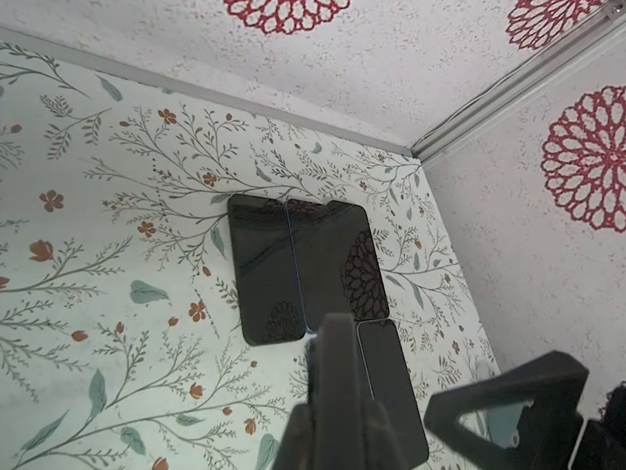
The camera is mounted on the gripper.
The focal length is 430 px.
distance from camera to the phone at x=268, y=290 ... 0.42 m
